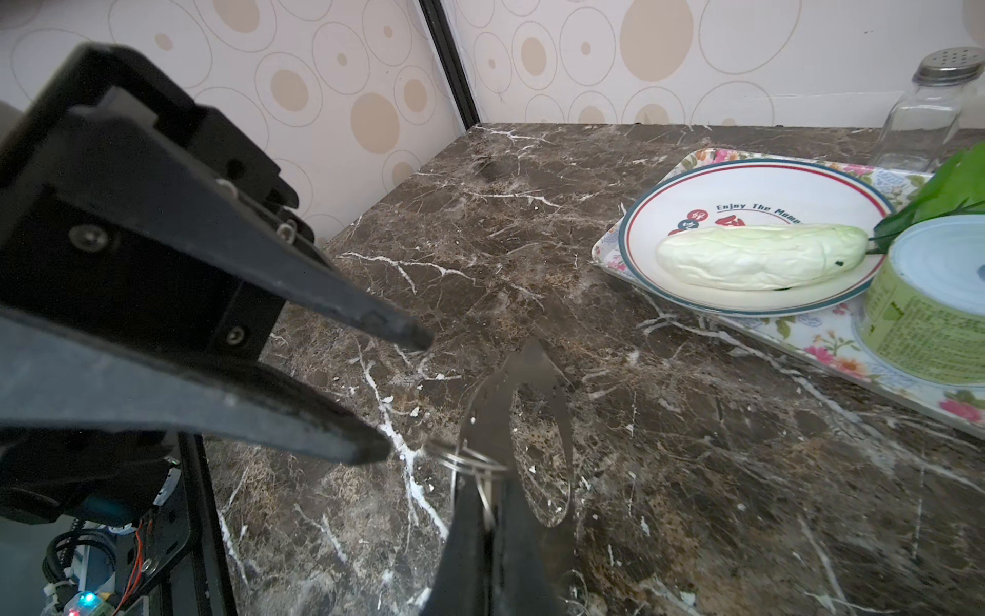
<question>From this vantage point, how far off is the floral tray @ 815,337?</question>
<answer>248mm</answer>
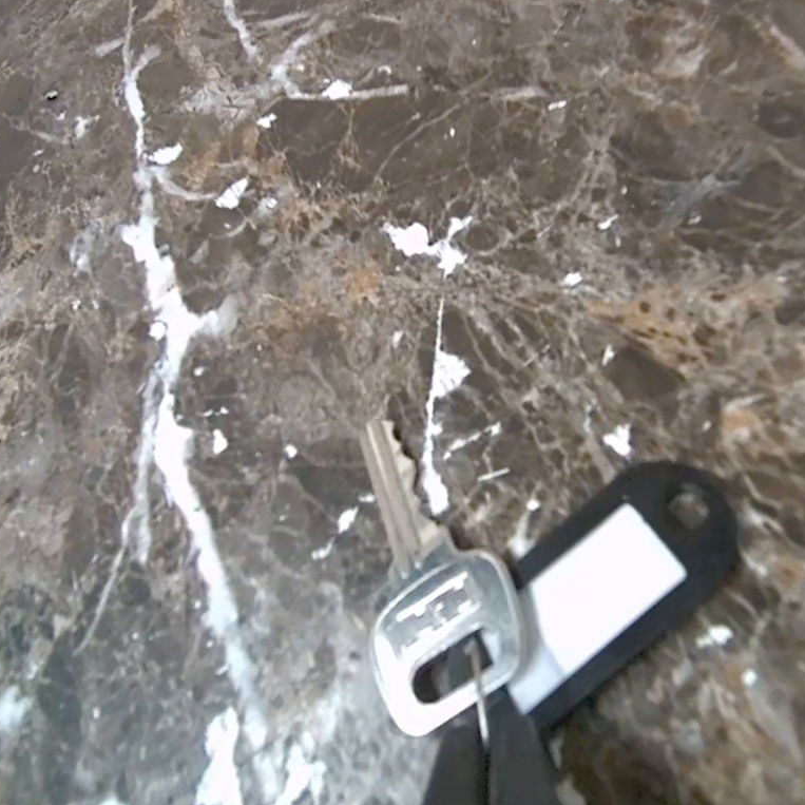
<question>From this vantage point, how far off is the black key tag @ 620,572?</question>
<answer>104mm</answer>
